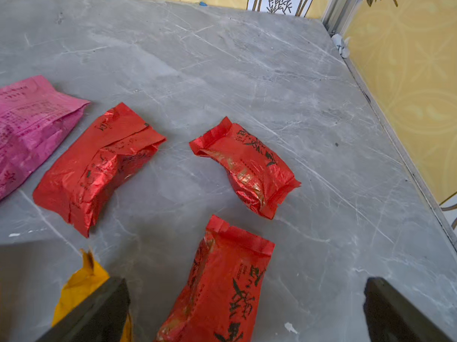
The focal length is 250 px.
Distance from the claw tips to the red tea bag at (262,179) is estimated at 13.2 centimeters.
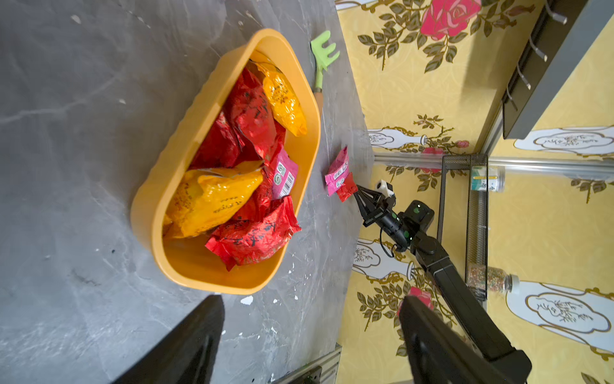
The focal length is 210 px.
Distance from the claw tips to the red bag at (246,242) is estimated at 14.4 centimeters.
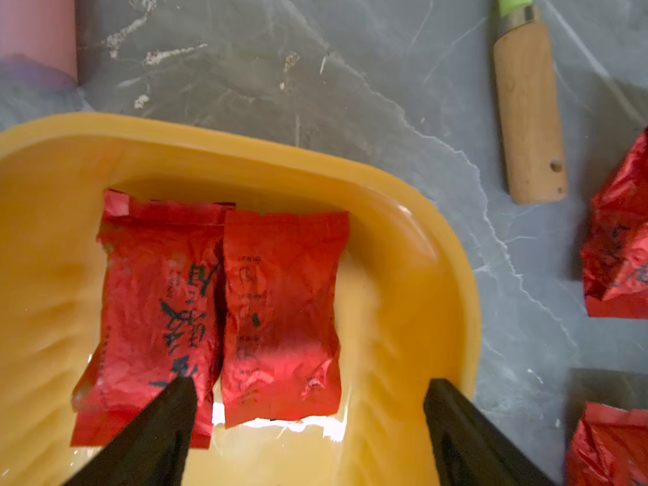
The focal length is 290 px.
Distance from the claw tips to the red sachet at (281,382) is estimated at 3.0 centimeters.
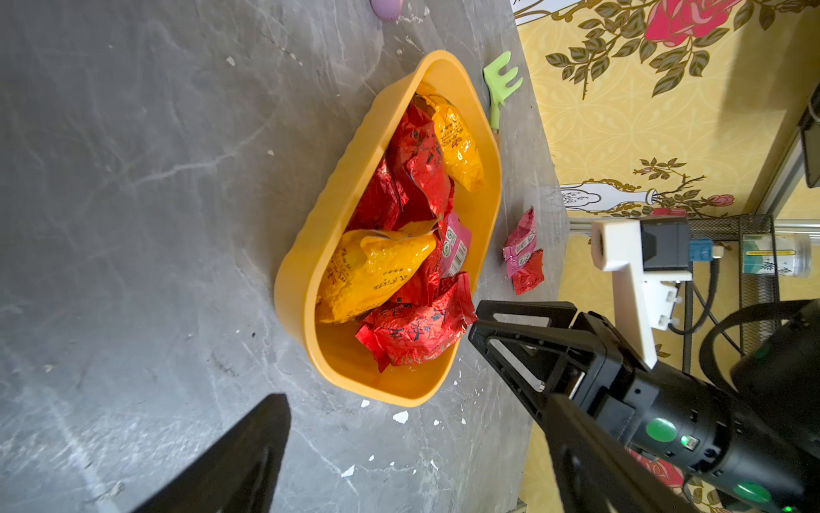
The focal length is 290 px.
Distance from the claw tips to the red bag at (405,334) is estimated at 12.5 centimeters.
